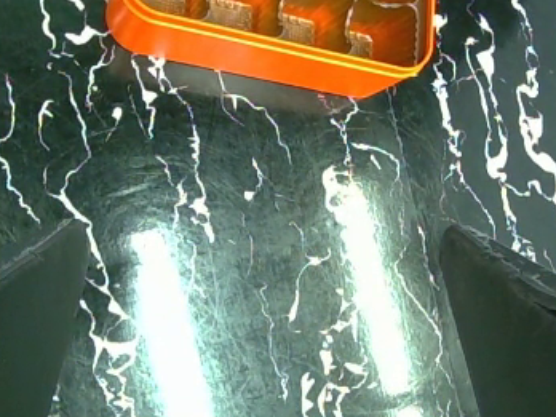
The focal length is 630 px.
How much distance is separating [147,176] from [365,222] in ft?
0.463

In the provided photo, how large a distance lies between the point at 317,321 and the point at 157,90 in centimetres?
16.8

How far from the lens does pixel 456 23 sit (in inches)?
17.39

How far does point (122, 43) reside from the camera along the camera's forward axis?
349 mm

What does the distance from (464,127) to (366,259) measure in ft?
0.402

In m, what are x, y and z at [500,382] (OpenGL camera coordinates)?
(0.042, -0.033, -0.120)

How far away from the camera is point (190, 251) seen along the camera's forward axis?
0.359m

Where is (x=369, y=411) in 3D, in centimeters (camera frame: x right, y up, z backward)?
(5.7, -12.4, -39.4)

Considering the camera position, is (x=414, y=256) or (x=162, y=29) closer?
(x=162, y=29)

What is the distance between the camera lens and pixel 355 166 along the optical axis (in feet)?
1.320

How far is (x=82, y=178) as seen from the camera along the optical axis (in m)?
0.339

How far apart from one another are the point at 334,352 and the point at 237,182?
11.9 centimetres

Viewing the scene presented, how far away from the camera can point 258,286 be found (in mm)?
372

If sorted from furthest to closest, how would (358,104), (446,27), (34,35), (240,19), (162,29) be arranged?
1. (446,27)
2. (358,104)
3. (240,19)
4. (34,35)
5. (162,29)

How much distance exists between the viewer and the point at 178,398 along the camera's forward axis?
0.351 meters

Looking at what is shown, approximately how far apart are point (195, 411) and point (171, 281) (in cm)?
7.3

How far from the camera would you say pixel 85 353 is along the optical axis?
0.334 metres

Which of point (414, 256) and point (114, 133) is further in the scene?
point (414, 256)

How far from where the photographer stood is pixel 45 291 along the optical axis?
4.83 inches

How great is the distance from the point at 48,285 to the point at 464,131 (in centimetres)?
36.6

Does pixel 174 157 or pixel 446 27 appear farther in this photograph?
pixel 446 27

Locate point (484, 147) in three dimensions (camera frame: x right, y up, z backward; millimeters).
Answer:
(147, 44, -442)

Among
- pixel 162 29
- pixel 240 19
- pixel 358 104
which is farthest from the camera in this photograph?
pixel 358 104
